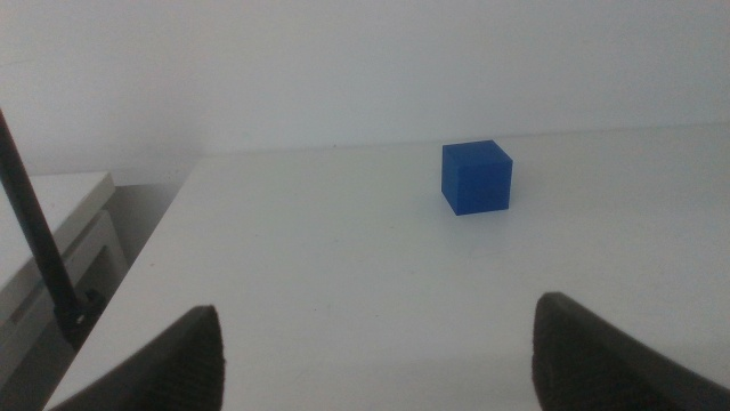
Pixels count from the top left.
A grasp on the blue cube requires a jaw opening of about 64 millimeters.
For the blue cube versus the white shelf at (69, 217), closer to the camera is the blue cube.
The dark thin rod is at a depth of 450 millimeters.
